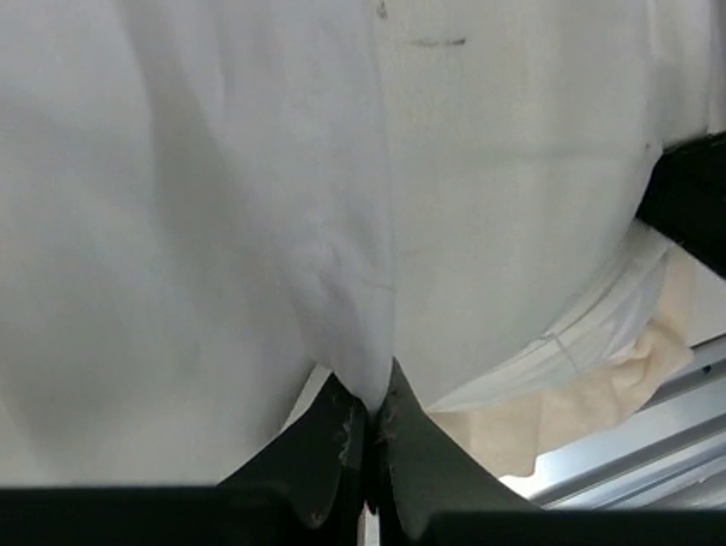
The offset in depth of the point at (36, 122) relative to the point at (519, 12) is -3.9 cm.
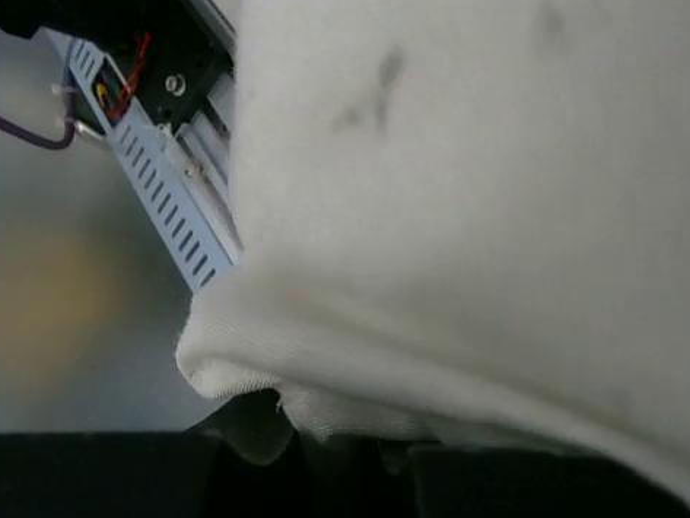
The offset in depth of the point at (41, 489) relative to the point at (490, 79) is -16.0 cm.
